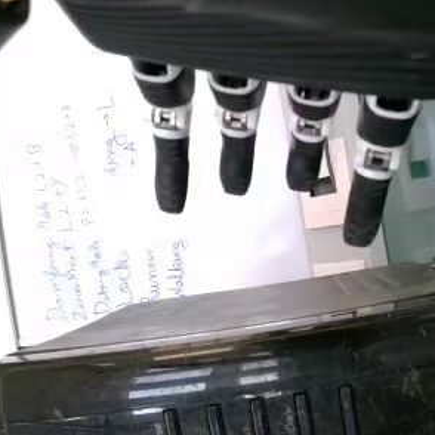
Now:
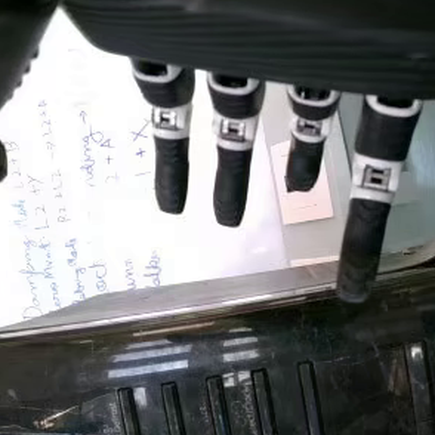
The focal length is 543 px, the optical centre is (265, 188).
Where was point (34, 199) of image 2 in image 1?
[58, 201]
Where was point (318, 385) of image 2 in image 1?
[358, 406]
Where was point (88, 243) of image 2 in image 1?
[111, 245]
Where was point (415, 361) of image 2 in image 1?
out of view
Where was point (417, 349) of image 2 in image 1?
out of view
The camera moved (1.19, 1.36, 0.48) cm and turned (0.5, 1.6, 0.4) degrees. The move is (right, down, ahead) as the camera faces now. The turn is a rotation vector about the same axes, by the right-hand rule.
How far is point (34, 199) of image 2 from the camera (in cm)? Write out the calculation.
In image 1: (58, 201)
Lens distortion: too large to triangulate
Depth by eye ≈ 77.2 cm
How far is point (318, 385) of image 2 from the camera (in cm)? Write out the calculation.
In image 1: (358, 406)
Lens distortion: too large to triangulate
Depth by eye ≈ 20.6 cm
